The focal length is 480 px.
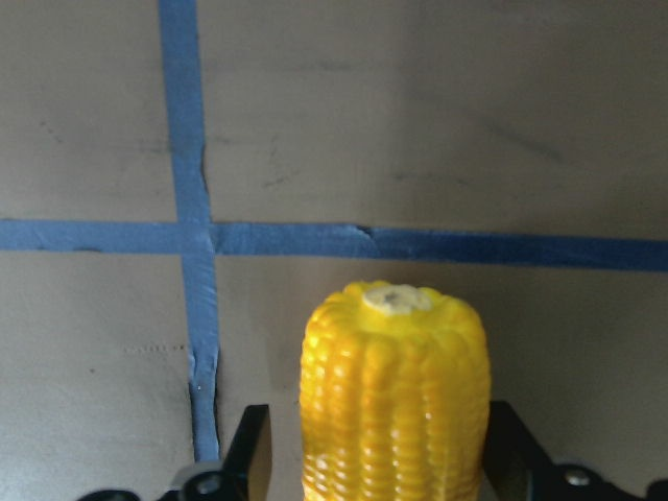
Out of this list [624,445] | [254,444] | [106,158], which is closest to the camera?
[254,444]

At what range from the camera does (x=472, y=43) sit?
0.128 m

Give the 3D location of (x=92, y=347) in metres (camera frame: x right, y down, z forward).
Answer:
(-0.083, 0.033, 0.163)

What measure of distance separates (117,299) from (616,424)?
0.173 m

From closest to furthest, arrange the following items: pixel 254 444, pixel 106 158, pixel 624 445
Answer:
pixel 254 444
pixel 106 158
pixel 624 445

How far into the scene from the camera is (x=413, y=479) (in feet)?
0.377

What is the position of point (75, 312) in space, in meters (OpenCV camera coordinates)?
(-0.087, 0.021, 0.159)

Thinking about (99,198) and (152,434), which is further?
(152,434)

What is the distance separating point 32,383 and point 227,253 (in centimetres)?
8.8

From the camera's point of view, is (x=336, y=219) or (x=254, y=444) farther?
(x=336, y=219)

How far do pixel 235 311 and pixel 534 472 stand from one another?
0.096 metres

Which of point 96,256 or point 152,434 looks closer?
point 96,256

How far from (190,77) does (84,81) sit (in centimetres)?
3.0

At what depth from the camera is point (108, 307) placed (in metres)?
0.158

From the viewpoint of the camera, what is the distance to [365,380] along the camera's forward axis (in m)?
0.112

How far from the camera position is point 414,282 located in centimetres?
15.1

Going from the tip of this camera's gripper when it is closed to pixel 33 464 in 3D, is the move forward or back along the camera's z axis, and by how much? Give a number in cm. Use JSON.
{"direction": "forward", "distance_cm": 2.0}

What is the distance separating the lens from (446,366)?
4.43 inches

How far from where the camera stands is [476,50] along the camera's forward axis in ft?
0.421

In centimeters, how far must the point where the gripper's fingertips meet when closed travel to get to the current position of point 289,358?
3.6

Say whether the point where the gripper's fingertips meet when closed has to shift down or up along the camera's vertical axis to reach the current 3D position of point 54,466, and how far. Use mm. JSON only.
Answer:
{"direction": "down", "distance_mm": 23}

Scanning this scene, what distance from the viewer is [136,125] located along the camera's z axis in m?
0.138

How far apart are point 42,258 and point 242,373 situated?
7.4 centimetres

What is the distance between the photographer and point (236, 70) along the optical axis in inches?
5.20

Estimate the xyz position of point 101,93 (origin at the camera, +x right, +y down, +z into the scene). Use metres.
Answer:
(-0.067, -0.044, 0.135)

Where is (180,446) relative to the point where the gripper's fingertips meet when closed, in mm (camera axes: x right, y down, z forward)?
(-70, 13, 15)

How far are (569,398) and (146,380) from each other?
5.68 inches
